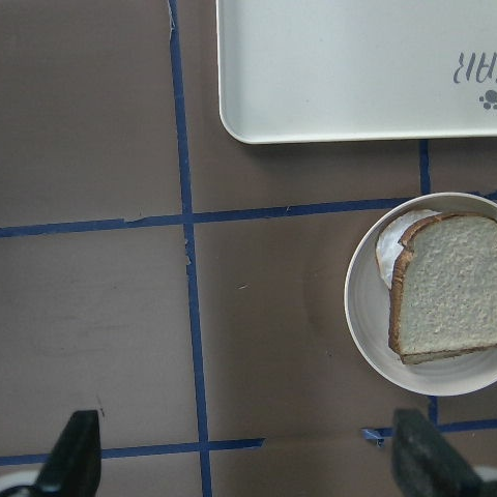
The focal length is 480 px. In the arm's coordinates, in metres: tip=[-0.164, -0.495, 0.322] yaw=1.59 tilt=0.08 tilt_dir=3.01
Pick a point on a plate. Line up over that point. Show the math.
Plate: at (467, 373)
Going straight down, the gripper lands at: (216, 296)
Offset right in the picture ≈ 0.251 m
Offset up in the picture ≈ -0.083 m
Picture right, in the arm's axes = (cos(yaw), sin(yaw)) = (cos(1.59), sin(1.59)) = (-0.019, 1.000)
Picture up, in the arm's axes = (-sin(yaw), cos(yaw)) = (-1.000, -0.019)
Move = offset right · picture right + offset up · picture up = 0.251 · (-0.019, 1.000) + (-0.083) · (-1.000, -0.019) = (0.078, 0.253) m
Goal = tip + move = (-0.164, -0.495) + (0.078, 0.253) = (-0.086, -0.242) m
Length of the move = √(0.078² + 0.253²) = 0.265 m
Already lined up (within 0.02 m)? 0.265 ≥ 0.02, so no
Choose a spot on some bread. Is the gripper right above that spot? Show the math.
Bread: at (448, 269)
Going straight down, the gripper lands at: (216, 296)
Offset right in the picture ≈ 0.214 m
Offset up in the picture ≈ 0.026 m
Picture right, in the arm's axes = (cos(yaw), sin(yaw)) = (cos(1.59), sin(1.59)) = (-0.019, 1.000)
Picture up, in the arm's axes = (-sin(yaw), cos(yaw)) = (-1.000, -0.019)
Move = offset right · picture right + offset up · picture up = 0.214 · (-0.019, 1.000) + 0.026 · (-1.000, -0.019) = (-0.030, 0.214) m
Goal = tip + move = (-0.164, -0.495) + (-0.030, 0.214) = (-0.194, -0.281) m
Length of the move = √((-0.030)² + 0.214²) = 0.216 m
Lined up (within 0.02 m)? 0.216 ≥ 0.02, so no
